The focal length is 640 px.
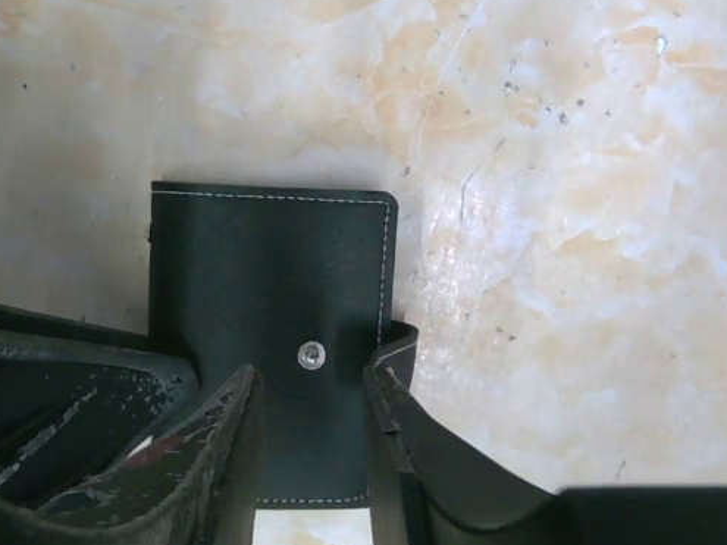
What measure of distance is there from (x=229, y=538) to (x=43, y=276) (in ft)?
0.46

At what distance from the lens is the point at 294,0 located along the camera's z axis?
0.662 feet

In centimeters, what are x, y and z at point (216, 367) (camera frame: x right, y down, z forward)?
(-4.7, 3.1, 20.0)

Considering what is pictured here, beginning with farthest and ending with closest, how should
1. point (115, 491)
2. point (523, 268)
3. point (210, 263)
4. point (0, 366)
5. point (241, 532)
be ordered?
1. point (523, 268)
2. point (210, 263)
3. point (0, 366)
4. point (241, 532)
5. point (115, 491)

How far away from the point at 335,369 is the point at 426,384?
0.04 metres

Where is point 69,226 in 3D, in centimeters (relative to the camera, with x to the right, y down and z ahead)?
(-9.7, -1.5, 20.5)

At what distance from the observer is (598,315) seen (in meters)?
0.23

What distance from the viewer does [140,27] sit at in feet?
0.65

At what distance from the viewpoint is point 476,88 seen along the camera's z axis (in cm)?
21.1

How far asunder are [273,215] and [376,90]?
2.10 inches

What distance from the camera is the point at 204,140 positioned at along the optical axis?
20.5 centimetres

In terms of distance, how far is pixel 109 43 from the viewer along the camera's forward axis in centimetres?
19.8

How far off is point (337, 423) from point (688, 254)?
0.14m

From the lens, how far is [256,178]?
0.685 feet

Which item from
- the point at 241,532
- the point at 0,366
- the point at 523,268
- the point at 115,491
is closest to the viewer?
the point at 115,491

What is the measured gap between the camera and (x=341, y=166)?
21.1 cm

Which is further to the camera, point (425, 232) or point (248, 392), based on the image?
point (425, 232)

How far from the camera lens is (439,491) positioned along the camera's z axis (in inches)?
3.04

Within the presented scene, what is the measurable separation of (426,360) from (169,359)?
0.09m

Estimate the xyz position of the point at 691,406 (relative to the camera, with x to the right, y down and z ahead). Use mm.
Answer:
(120, 49, 236)

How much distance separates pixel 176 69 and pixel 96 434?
0.375 feet

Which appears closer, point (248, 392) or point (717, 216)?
point (248, 392)

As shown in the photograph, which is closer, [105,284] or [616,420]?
[105,284]
